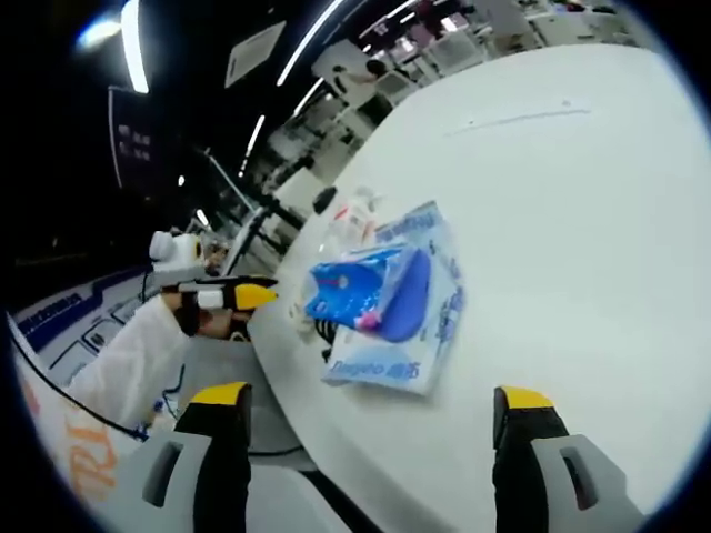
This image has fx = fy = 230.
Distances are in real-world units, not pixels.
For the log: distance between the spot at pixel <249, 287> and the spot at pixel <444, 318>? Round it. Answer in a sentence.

The Euclidean distance from the spot at pixel <249, 287> to the spot at pixel <444, 318> measures 21 cm.

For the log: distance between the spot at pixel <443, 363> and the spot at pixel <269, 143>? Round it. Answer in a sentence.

The Euclidean distance from the spot at pixel <443, 363> to the spot at pixel <269, 143> measures 484 cm.

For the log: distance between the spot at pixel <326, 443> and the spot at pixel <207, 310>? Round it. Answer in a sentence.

The Euclidean distance from the spot at pixel <326, 443> to the spot at pixel <207, 310> measures 22 cm.

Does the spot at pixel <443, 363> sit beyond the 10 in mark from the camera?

Nope.

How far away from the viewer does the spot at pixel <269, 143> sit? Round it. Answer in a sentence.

In this image, the depth of the spot at pixel <269, 143> is roughly 373 cm.

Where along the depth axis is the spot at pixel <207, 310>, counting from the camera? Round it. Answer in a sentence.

Relative to the camera, the spot at pixel <207, 310> sits at a depth of 25 cm.

